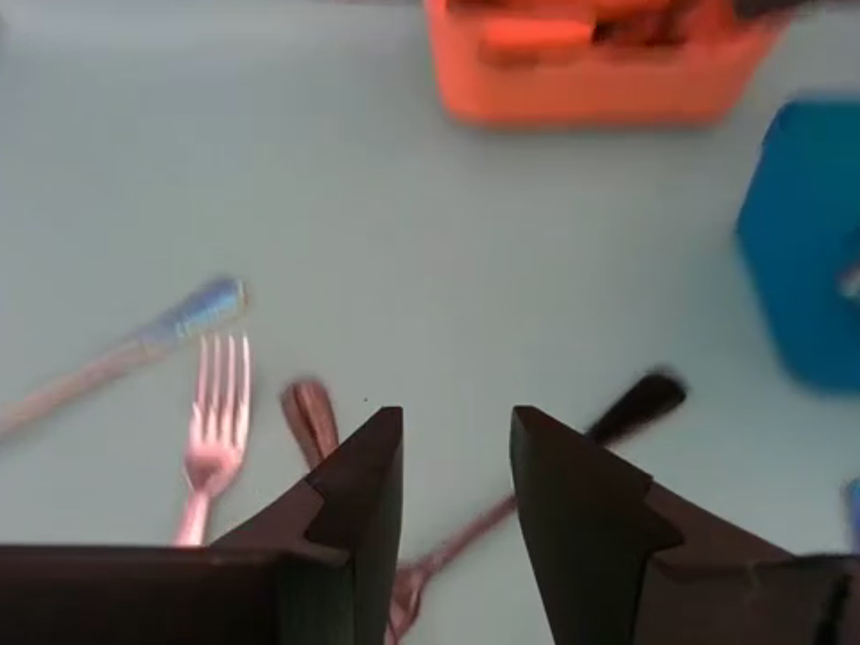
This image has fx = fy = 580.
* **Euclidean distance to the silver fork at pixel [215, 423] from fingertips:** 168 mm
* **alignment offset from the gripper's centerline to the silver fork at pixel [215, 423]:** left: 90 mm / down: 69 mm
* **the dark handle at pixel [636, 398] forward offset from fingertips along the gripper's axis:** 127 mm
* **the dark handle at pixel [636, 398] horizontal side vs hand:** right
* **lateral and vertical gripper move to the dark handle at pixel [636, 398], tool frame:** right: 90 mm / down: 58 mm
